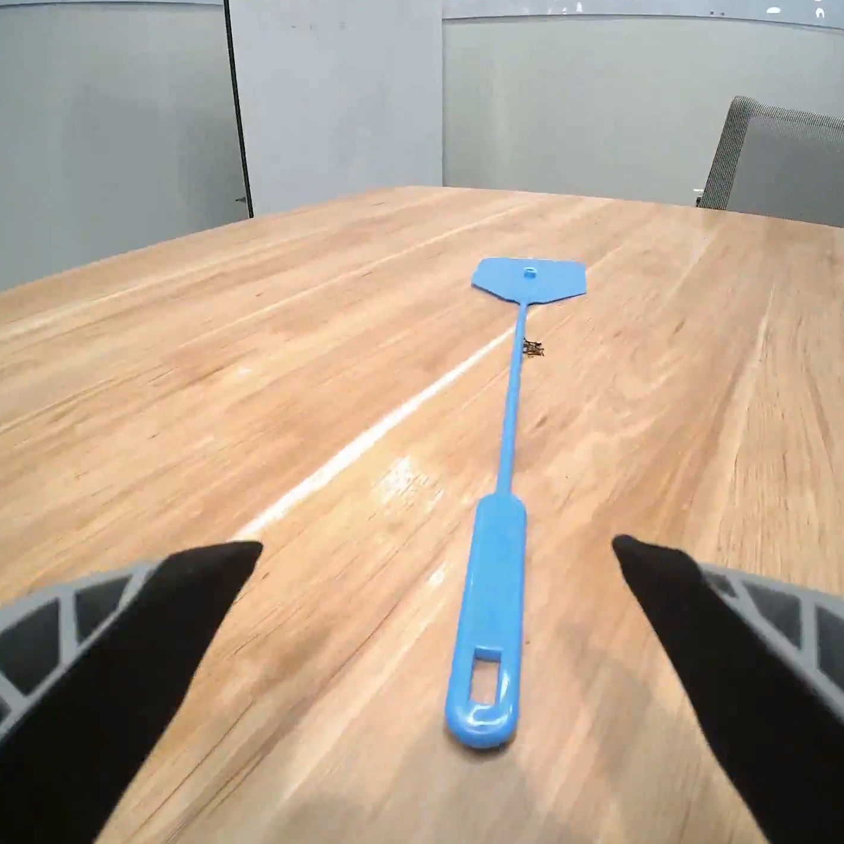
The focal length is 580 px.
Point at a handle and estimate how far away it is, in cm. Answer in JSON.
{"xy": [497, 552], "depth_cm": 22.6}
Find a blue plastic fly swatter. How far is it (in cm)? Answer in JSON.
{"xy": [529, 282], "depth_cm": 52.8}
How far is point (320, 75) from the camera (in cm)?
210.9
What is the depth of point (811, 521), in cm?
24.2
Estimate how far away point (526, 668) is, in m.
0.183
